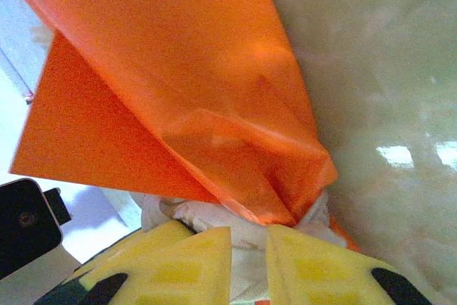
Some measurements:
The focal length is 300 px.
- left/right shift for the orange paper near (181, 55): 0.02 meters to the left
- EE-frame vertical error the orange paper near (181, 55): 0.05 meters up
